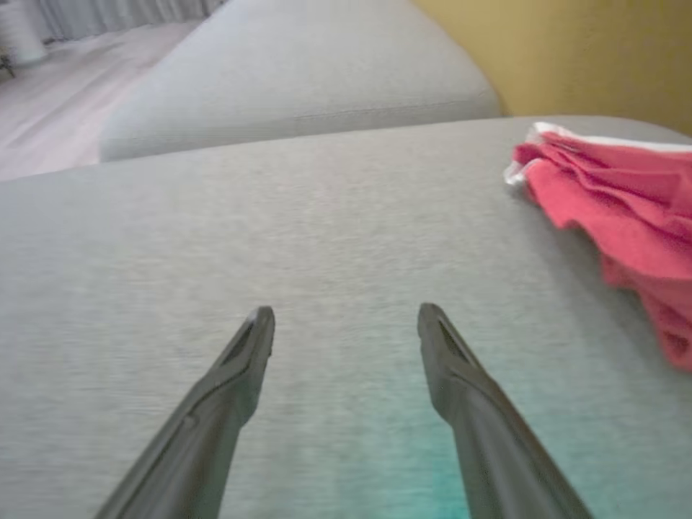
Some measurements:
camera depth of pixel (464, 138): 27.7 centimetres
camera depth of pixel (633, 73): 38.4 centimetres
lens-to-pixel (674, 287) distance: 10.7 centimetres
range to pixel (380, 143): 28.4 centimetres
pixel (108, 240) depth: 20.4 centimetres
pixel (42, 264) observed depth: 19.1 centimetres
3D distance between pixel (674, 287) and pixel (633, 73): 40.1 centimetres
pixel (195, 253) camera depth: 18.9 centimetres
